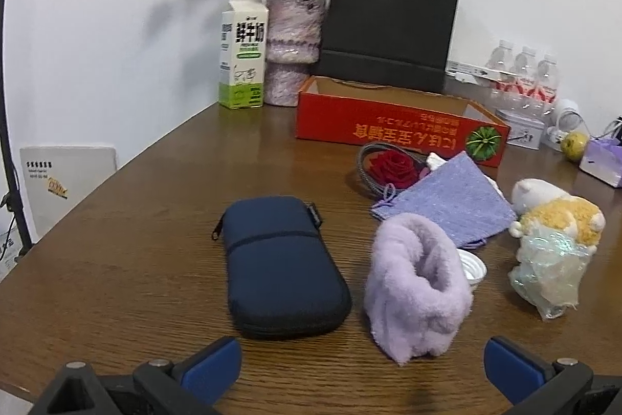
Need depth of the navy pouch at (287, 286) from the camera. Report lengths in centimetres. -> 21.9 cm
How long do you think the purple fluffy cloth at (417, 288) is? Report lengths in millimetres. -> 89 mm
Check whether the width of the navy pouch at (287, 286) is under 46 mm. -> no
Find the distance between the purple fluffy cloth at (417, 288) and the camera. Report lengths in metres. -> 0.192 m
